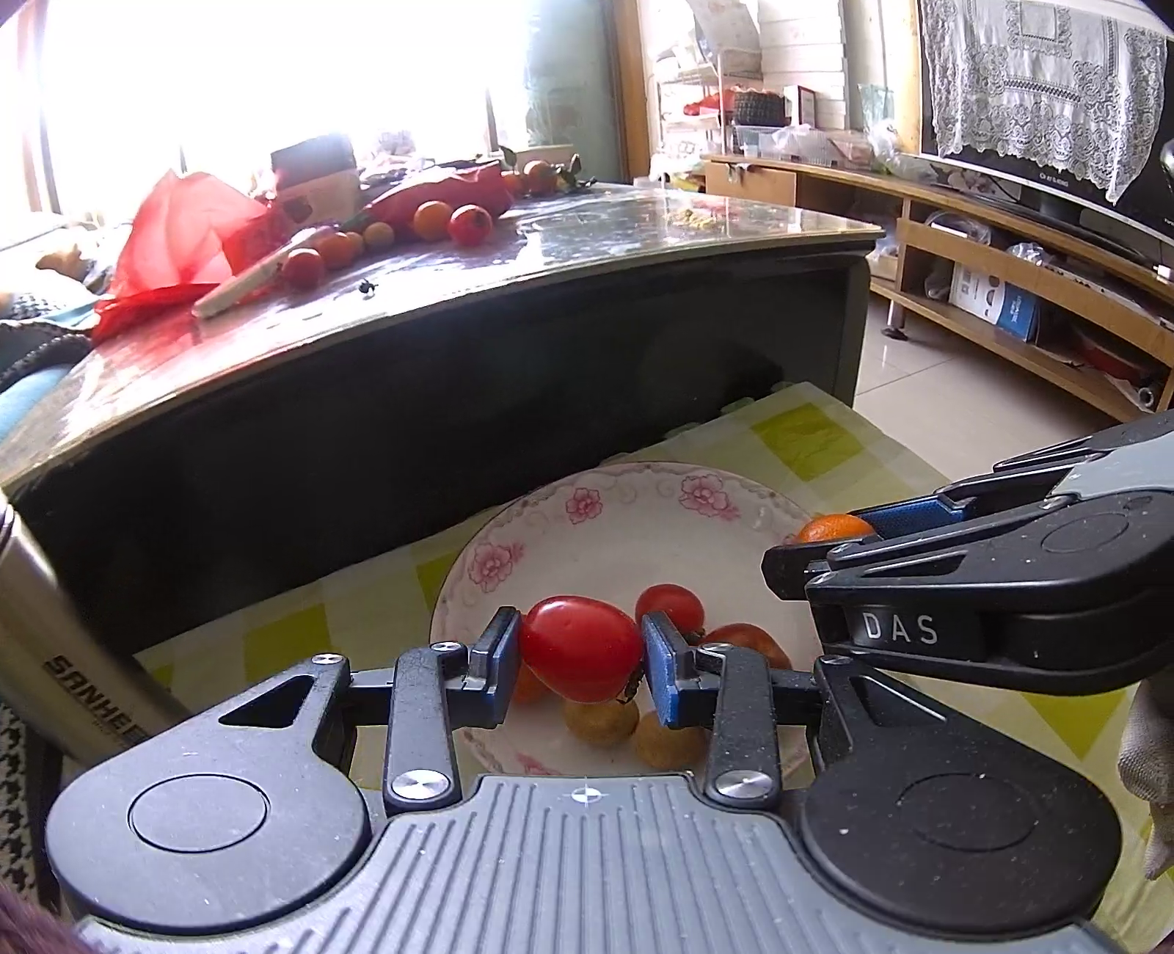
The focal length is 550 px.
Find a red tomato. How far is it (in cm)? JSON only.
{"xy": [585, 647], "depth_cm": 13.3}
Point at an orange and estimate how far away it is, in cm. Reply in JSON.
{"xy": [833, 525], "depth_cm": 17.1}
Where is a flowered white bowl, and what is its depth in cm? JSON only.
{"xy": [613, 531], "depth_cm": 28.1}
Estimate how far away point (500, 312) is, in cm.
24.7
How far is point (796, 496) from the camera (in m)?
0.299
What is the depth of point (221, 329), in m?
0.271
